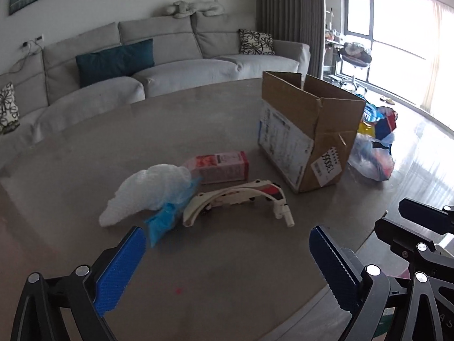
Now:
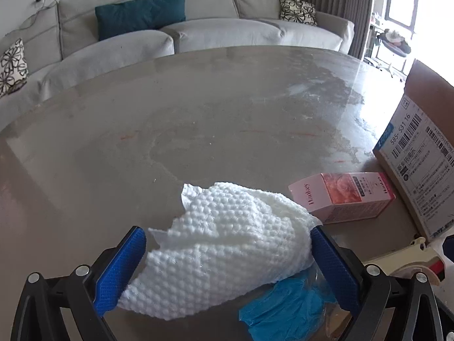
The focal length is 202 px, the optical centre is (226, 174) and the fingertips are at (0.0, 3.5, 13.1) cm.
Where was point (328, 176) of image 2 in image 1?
[199, 157]
